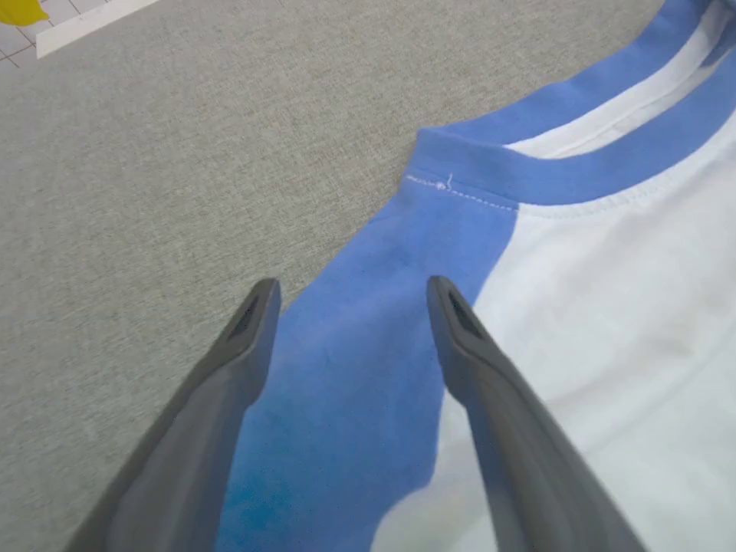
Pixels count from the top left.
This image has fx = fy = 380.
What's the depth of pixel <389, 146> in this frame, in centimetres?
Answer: I'd estimate 15 cm.
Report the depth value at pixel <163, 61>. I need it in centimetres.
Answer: 19 cm or so.
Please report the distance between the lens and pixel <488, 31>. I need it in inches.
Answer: 7 in.
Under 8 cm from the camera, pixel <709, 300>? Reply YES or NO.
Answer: NO
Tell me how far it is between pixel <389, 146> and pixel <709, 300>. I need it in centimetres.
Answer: Close to 12 cm.
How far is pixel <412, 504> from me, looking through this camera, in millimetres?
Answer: 114 mm.
